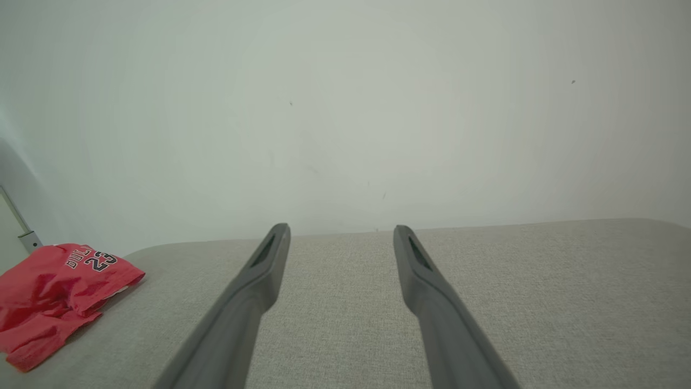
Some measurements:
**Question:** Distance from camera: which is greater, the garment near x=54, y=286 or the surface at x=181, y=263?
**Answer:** the surface at x=181, y=263

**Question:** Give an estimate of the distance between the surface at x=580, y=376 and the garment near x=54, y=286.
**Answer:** 0.588 meters

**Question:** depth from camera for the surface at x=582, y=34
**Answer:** 0.435 meters

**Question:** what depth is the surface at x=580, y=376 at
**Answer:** 0.183 meters

